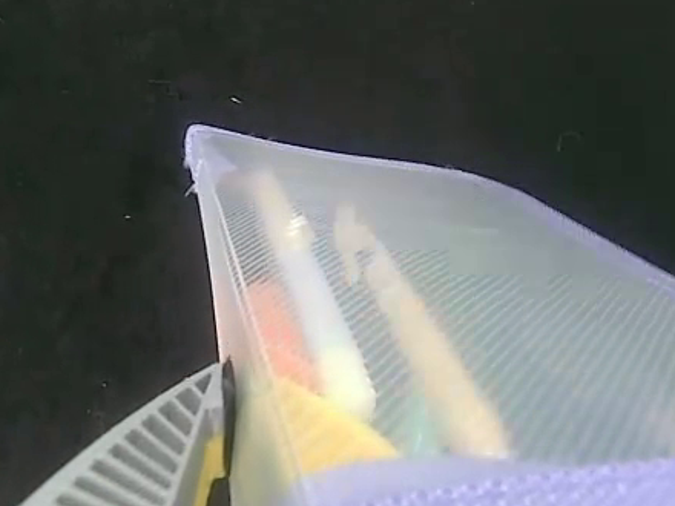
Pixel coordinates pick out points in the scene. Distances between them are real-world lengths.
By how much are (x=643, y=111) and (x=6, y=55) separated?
9.86 inches

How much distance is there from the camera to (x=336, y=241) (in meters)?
0.23

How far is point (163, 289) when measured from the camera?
26.3 centimetres

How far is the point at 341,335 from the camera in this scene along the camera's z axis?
0.638 ft

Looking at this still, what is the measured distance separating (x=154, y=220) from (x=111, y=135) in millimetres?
34

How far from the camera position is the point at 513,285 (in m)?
0.24

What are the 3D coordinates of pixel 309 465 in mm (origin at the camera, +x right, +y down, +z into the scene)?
(-4, 30, 98)

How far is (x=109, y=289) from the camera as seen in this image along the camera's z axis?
0.26m

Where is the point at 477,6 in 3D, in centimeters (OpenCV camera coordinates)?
(5.5, -9.7, 28.0)

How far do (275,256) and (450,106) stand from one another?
11.3 cm

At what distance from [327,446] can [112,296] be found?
0.583 ft

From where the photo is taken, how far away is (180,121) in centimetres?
26.0

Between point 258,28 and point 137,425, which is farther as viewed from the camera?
point 258,28

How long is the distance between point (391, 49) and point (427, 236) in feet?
0.26

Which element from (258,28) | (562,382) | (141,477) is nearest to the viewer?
(141,477)

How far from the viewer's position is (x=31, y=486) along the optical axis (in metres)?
0.26

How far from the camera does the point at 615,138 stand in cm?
29.6

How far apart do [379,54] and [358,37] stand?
11 millimetres

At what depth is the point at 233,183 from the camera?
0.776 feet

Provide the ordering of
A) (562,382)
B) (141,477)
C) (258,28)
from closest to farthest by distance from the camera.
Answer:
(141,477) < (562,382) < (258,28)

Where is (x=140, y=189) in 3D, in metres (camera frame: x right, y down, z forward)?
(-0.074, -0.024, 0.259)

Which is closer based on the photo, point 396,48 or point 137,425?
point 137,425

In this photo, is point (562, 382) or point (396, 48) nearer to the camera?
point (562, 382)
